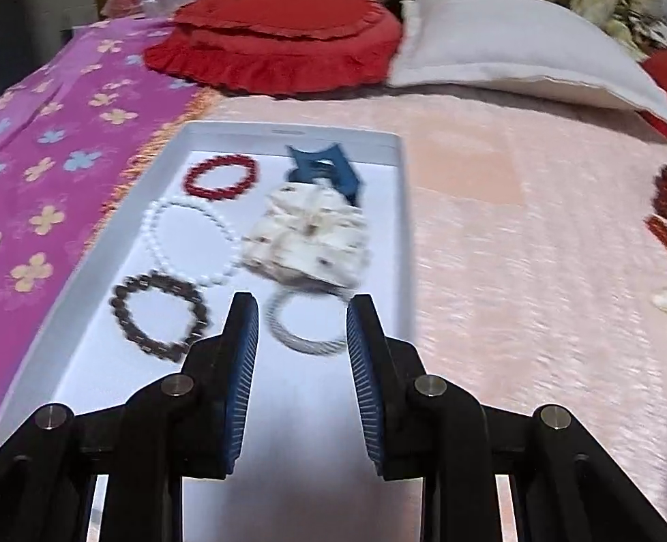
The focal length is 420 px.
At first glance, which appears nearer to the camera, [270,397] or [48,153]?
[270,397]

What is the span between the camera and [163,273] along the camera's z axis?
0.913 feet

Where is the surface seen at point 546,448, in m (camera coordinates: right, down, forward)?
(0.038, 0.033, 0.064)

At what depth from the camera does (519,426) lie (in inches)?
2.85

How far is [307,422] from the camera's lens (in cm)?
21.9

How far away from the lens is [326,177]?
1.068ft

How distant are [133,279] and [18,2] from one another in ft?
4.99

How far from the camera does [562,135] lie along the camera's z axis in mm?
437

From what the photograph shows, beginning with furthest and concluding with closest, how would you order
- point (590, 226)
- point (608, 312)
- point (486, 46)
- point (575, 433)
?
point (486, 46)
point (590, 226)
point (608, 312)
point (575, 433)

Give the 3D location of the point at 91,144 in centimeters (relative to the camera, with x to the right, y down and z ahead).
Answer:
(-27.1, -13.4, 39.8)

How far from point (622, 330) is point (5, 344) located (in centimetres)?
45.4

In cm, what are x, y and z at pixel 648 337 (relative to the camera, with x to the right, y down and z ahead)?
(24.5, 6.2, 25.6)

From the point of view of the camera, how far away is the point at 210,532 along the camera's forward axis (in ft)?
0.57

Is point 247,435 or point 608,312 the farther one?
point 608,312

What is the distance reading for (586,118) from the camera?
47.0 centimetres

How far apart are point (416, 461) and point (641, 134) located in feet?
2.00

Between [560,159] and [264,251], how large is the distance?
34.0 cm

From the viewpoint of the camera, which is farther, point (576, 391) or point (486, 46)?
point (486, 46)

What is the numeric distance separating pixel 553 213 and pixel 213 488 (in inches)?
13.46

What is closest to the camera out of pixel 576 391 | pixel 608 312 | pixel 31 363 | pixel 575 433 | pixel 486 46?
pixel 575 433

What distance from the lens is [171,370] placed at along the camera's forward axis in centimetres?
23.2

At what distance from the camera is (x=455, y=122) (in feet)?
1.43

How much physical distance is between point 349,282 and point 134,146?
28.8 cm
